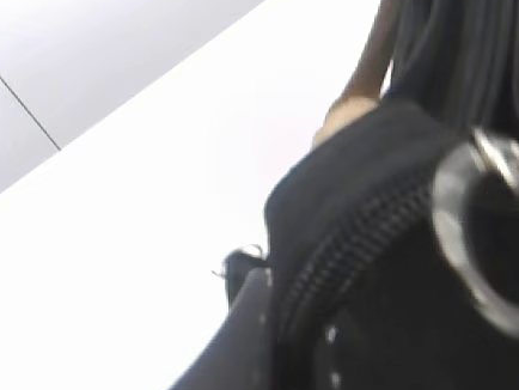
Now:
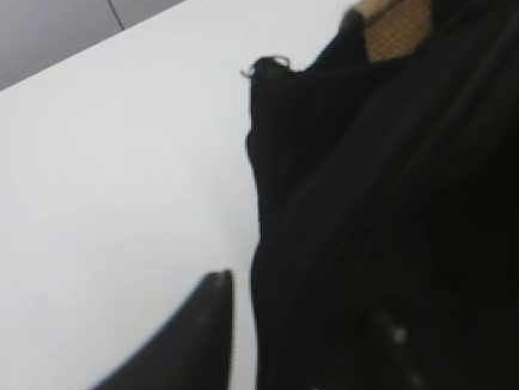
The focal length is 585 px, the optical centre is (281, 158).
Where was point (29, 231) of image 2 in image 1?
out of view
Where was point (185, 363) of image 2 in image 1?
on the gripper
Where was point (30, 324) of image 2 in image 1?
out of view
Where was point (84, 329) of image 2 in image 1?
out of view
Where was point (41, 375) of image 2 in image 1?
out of view
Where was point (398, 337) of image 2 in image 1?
on the gripper
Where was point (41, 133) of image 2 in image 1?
out of view
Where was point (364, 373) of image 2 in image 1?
on the gripper
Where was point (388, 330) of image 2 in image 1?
on the gripper
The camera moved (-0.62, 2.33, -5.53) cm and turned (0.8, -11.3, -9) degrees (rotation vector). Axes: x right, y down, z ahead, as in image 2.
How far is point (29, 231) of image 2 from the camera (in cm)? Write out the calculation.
In image 1: out of view, so can't triangulate
Depth by eye ≈ 37.9 cm
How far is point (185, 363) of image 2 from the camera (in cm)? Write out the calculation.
In image 1: it moves with the camera, so can't triangulate
Depth by eye ≈ 8.3 cm
